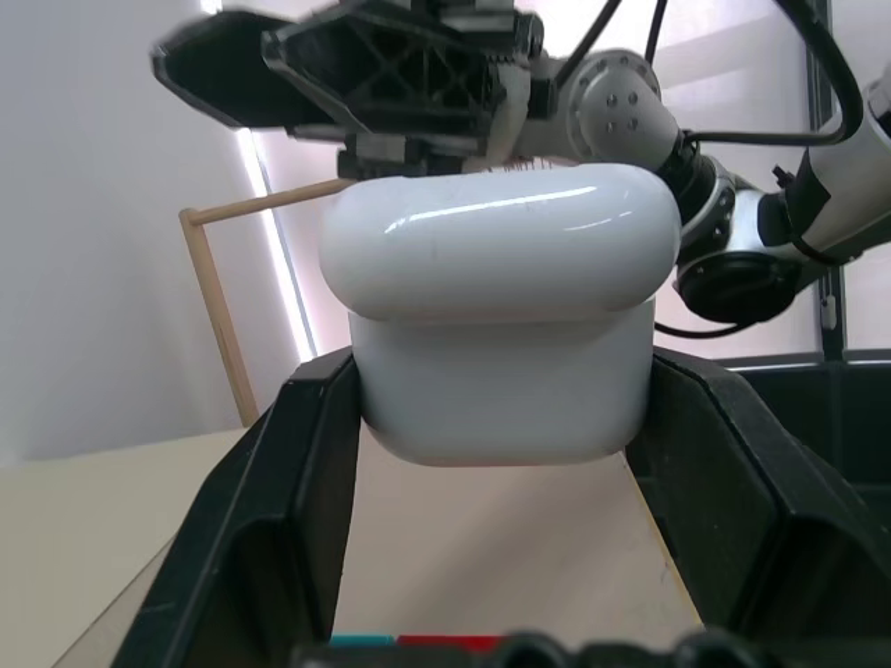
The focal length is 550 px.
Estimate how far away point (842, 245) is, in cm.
29.8
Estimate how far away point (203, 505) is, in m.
0.062
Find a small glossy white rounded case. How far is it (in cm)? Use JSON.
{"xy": [496, 291], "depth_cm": 7.5}
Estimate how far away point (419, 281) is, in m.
0.076
